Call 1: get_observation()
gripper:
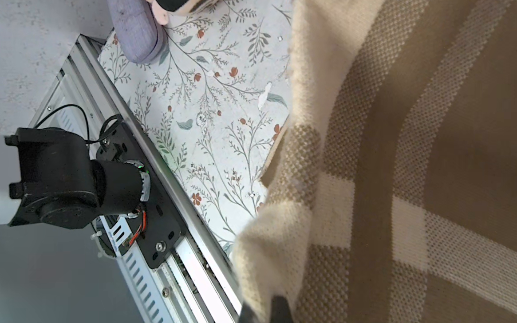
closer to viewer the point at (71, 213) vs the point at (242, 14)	point at (71, 213)
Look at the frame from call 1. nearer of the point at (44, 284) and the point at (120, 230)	point at (120, 230)
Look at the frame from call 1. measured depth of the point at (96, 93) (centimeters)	49.1
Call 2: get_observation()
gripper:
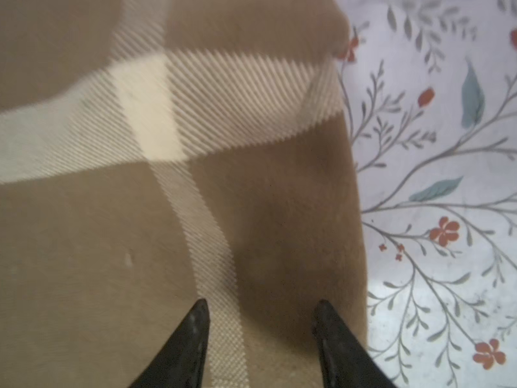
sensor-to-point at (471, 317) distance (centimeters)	12.4
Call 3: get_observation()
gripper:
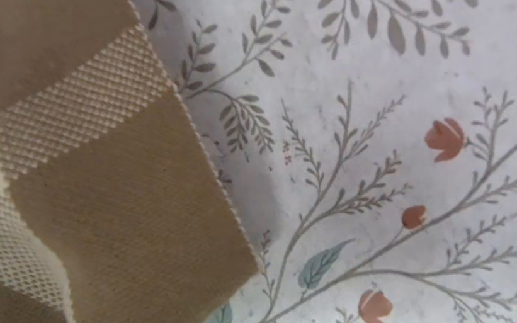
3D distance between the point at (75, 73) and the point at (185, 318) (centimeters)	7.7
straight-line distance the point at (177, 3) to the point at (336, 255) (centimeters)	10.0
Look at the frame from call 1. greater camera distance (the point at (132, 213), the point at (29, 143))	point at (132, 213)
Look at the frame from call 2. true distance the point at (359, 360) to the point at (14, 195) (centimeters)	15.3
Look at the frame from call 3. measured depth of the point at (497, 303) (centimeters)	12.3
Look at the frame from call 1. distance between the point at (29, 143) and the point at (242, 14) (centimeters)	25.7
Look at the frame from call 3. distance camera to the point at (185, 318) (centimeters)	13.3
